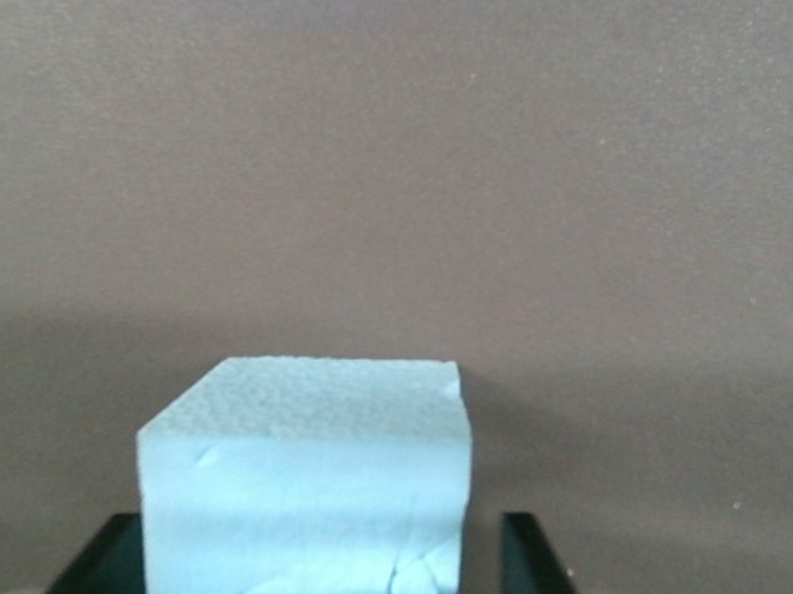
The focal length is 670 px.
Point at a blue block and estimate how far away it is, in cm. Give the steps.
Location: (305, 483)
Opposite edges: (144, 536), (459, 536)
Apparent size = 459 - 144 = 315 px
Real size ≈ 5.2 cm
Distance = focal length * real size / apparent size = 670 * 5.2 / 315 = 11.1 cm
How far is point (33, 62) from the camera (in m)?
0.162
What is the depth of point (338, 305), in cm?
16.5
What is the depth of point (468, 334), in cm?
16.3
